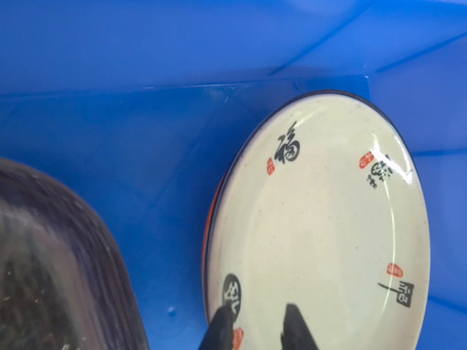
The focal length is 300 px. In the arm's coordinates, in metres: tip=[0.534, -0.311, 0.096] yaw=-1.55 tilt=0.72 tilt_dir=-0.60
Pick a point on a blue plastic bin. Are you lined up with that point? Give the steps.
Blue plastic bin: at (91, 43)
Going straight down, the gripper lands at: (221, 292)
Error right in the image ≈ -0.050 m
Error up in the image ≈ 0.083 m
Image right, in the arm's axes = (cos(yaw), sin(yaw)) = (cos(-1.55), sin(-1.55)) = (0.021, -1.000)
Image up, in the arm's axes = (-sin(yaw), cos(yaw)) = (1.000, 0.021)
Move = error right * image right + error up * image up = -0.050 * (0.021, -1.000) + 0.083 * (1.000, 0.021) = (0.082, 0.052) m
New position = tip + move = (0.534, -0.311) + (0.082, 0.052) = (0.616, -0.259) m
Length of the move = sqrt(0.082^2 + 0.052^2) = 0.097 m
Lined up (within 0.02 m)? 0.097 >= 0.02, so no
